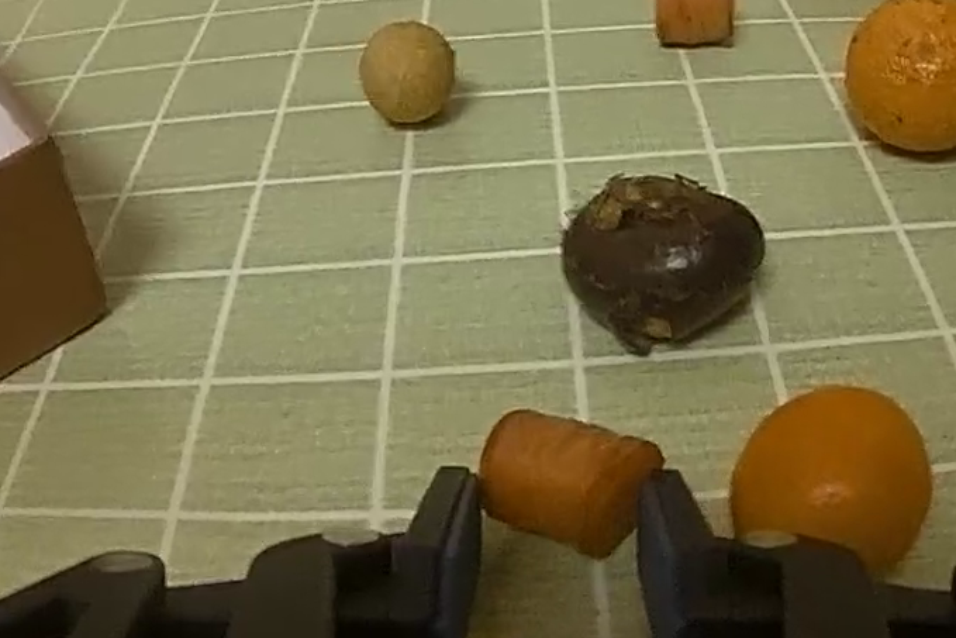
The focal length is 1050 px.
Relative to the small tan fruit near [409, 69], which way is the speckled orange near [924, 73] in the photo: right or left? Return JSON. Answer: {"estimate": "right"}
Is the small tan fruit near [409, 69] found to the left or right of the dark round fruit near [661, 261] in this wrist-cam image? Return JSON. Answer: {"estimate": "left"}
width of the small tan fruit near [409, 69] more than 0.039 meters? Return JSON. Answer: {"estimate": false}
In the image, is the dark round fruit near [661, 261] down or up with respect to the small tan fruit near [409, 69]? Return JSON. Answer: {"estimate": "down"}
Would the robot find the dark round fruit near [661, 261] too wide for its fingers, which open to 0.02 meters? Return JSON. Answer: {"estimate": true}
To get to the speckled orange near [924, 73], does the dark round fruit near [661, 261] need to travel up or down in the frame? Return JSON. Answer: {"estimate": "up"}
